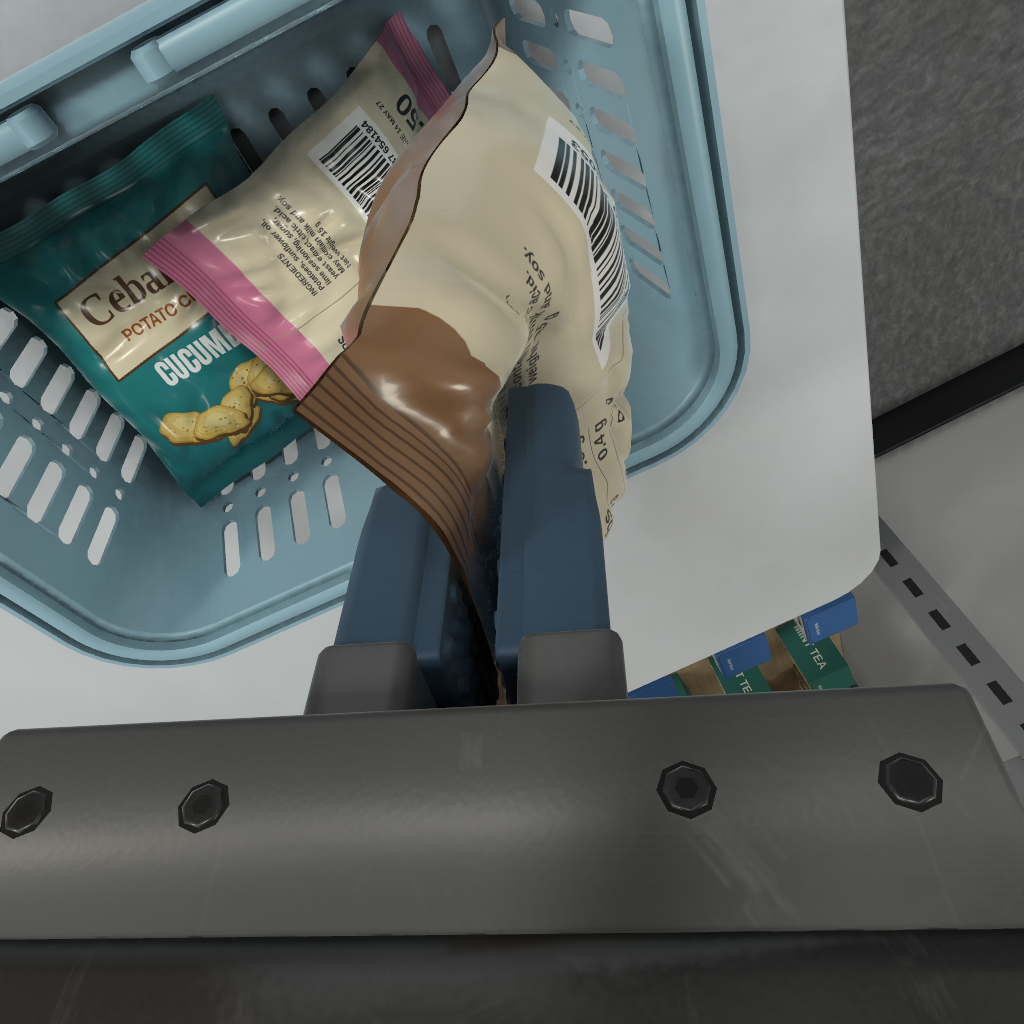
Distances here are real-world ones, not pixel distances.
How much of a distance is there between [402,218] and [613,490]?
0.275ft

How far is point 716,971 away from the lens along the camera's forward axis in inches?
1.97

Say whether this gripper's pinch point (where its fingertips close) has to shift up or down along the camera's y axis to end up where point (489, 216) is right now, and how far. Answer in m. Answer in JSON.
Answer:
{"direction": "up", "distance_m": 0.033}

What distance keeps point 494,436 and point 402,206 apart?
0.04 metres

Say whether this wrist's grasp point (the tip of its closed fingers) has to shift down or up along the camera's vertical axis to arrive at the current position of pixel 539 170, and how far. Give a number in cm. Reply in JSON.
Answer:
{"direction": "up", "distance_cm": 4.6}

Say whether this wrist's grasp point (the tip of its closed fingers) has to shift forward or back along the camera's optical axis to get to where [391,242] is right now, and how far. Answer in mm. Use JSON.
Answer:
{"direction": "back", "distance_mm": 44}

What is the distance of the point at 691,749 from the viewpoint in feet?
0.20

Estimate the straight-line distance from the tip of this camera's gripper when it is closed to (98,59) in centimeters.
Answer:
12.8

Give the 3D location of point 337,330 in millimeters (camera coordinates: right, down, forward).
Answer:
(-66, -69, 270)

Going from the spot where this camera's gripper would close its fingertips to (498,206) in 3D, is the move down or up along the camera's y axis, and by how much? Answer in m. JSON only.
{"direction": "up", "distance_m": 0.036}

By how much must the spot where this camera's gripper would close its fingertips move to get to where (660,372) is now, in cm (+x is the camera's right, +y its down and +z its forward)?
(5.9, -4.7, 14.7)

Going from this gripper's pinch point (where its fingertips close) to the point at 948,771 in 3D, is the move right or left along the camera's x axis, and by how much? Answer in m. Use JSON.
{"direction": "right", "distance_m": 0.036}

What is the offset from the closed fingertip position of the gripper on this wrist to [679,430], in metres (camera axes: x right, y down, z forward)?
(0.064, -0.023, 0.137)

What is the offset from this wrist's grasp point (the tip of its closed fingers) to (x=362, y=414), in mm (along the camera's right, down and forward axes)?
(-14, -3, -58)

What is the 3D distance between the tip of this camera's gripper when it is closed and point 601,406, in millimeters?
27

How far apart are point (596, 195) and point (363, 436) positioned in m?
0.07

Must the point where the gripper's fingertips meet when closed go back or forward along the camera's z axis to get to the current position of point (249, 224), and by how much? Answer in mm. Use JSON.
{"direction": "forward", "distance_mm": 113}

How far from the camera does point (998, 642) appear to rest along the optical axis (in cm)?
123.0

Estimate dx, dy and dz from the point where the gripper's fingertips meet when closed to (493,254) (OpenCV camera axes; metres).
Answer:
(-0.001, -0.027, -0.037)

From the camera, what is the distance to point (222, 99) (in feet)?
0.85
